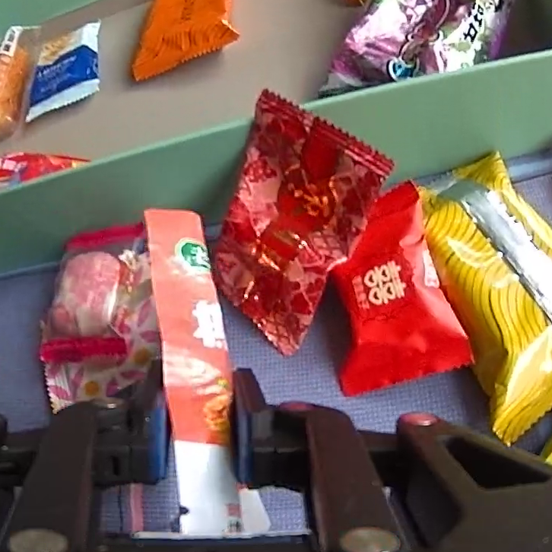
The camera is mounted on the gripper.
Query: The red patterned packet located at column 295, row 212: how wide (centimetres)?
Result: Around 5 cm, I'd say.
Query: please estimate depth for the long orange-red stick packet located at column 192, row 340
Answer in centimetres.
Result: It's 13 cm away.
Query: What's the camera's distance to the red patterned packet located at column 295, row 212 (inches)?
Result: Approximately 8 in.
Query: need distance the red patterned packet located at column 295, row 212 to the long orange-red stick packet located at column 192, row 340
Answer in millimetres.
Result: Approximately 86 mm.
